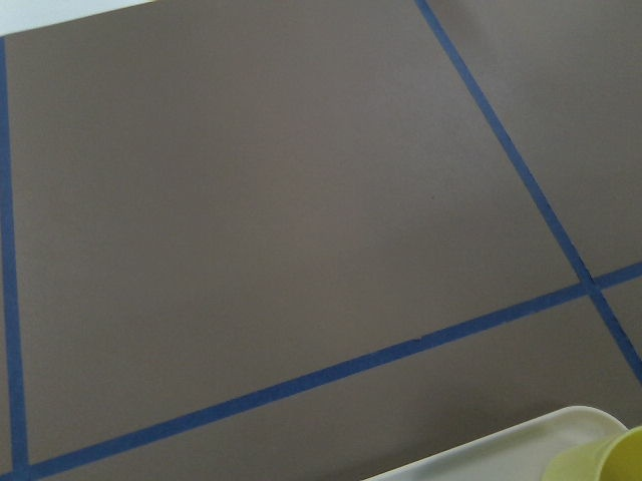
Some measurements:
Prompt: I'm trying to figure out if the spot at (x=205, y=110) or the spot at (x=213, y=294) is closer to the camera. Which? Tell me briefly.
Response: It looks like the spot at (x=213, y=294) is nearer.

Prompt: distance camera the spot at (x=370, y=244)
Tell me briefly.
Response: 35.2 cm.

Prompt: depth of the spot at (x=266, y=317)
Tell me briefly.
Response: The spot at (x=266, y=317) sits about 33.0 cm away.

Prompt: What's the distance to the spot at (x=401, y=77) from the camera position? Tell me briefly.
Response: It's roughly 41.8 cm from the lens.

